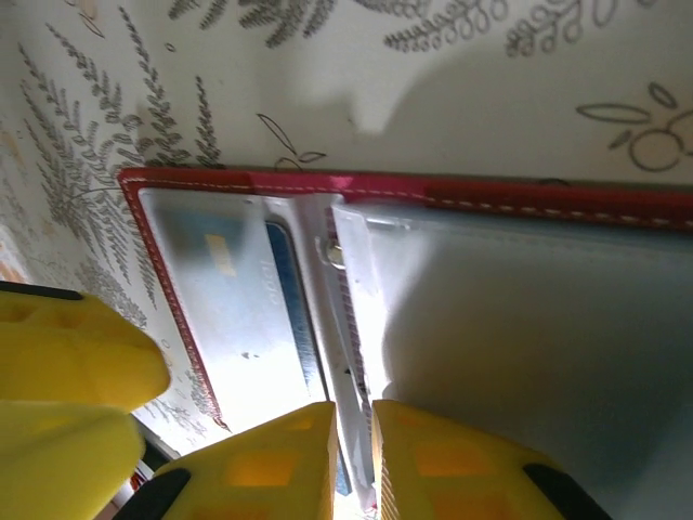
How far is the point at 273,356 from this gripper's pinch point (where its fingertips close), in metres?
0.03

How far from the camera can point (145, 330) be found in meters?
0.20

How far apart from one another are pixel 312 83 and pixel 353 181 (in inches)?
0.74

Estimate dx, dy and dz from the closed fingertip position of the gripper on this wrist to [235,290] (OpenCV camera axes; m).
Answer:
(-0.031, -0.028, 0.016)

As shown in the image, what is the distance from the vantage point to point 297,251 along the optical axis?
87mm

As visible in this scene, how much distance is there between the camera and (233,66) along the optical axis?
85mm

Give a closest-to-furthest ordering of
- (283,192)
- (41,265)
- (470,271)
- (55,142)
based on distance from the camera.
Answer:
1. (470,271)
2. (283,192)
3. (55,142)
4. (41,265)

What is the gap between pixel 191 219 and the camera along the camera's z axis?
10.8cm

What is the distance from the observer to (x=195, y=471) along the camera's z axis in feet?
0.21

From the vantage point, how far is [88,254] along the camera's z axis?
0.20 metres

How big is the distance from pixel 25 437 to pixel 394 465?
6.9 centimetres

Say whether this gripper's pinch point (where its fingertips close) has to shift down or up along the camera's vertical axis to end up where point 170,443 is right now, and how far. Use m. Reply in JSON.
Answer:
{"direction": "down", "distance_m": 0.084}

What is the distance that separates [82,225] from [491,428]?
0.606ft

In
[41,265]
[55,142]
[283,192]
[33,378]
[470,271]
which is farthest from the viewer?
[41,265]

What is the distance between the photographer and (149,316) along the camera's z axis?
0.18 metres

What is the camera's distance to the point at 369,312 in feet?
0.27

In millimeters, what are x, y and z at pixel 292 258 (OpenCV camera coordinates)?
(-12, 0, 89)

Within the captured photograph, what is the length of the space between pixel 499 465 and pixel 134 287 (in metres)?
0.16

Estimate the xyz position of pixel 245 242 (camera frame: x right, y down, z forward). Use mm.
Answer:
(-24, -4, 97)

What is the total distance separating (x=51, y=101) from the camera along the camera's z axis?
146 mm

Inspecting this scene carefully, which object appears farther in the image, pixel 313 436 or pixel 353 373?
pixel 353 373

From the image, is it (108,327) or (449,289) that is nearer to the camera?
(449,289)

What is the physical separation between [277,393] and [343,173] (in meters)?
0.07

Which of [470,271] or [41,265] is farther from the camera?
[41,265]

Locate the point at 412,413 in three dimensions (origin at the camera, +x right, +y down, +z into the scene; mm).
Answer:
(12, 30, 82)

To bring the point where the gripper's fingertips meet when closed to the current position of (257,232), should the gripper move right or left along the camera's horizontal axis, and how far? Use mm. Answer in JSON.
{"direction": "left", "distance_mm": 22}

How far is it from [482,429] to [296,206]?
0.06m
